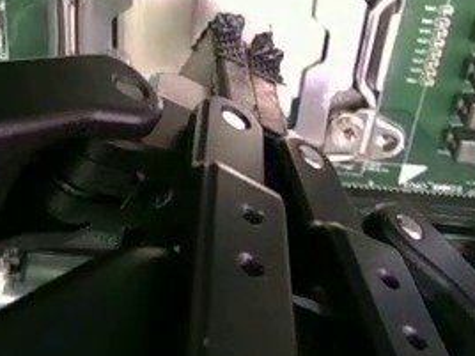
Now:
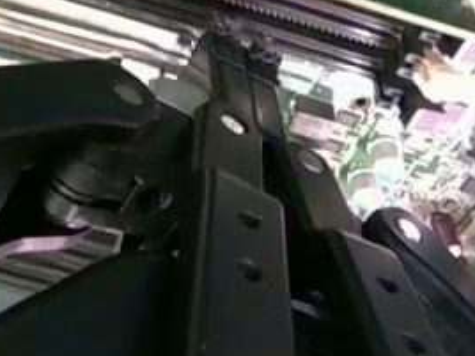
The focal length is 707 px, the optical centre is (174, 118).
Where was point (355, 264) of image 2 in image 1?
on the gripper
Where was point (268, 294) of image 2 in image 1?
on the gripper
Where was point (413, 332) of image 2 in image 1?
on the gripper
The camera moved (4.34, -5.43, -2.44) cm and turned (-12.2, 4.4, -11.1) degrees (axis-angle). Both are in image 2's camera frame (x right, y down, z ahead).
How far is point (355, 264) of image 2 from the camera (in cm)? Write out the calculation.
Same point in image 1: it moves with the camera, so can't triangulate
Depth by eye: about 9.2 cm
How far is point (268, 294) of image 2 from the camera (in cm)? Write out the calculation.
Same point in image 1: it moves with the camera, so can't triangulate
Depth by eye: about 7.8 cm
